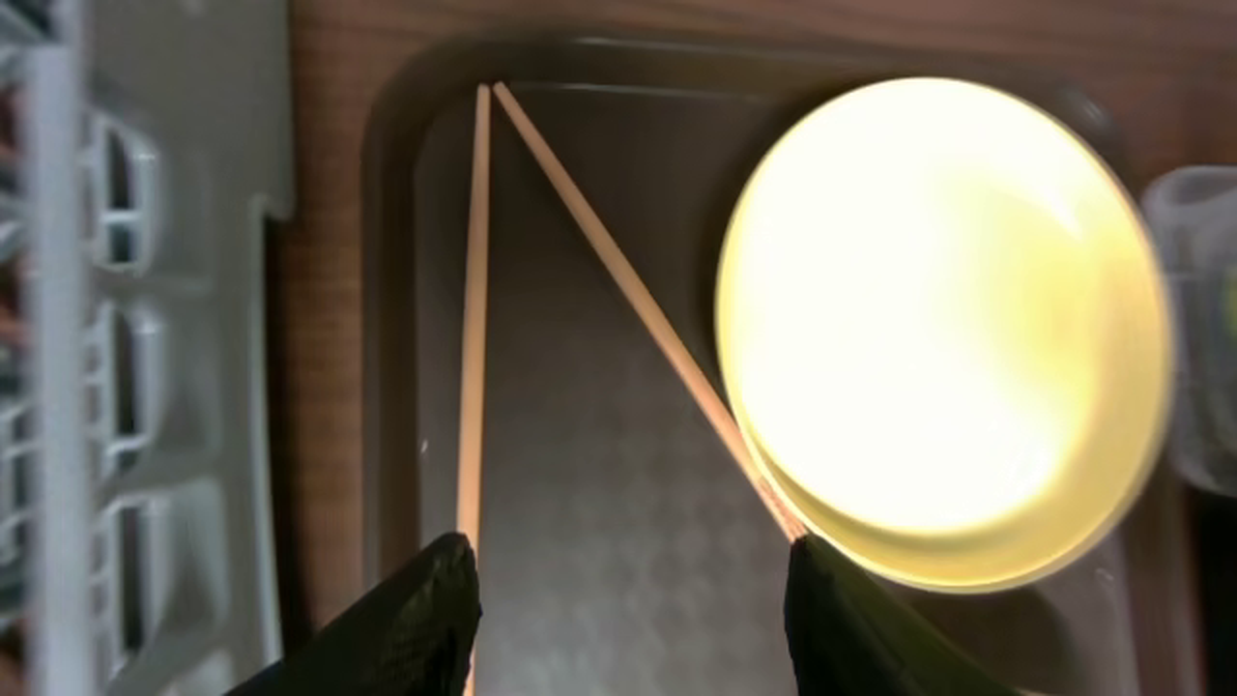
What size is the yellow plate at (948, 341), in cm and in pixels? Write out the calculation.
Real size: about 18.7 cm
Edge pixels: (944, 80), (944, 590)
Size in the image = 590 - 80 = 510 px
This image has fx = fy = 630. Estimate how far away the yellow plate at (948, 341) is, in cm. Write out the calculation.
Distance = focal length * real size / size in the image = 630 * 18.7 / 510 = 23.1 cm
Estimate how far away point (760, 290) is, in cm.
23.0
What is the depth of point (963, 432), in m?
0.24
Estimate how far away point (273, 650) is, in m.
0.17
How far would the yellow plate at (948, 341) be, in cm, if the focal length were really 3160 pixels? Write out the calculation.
Distance = focal length * real size / size in the image = 3160 * 18.7 / 510 = 115.9 cm
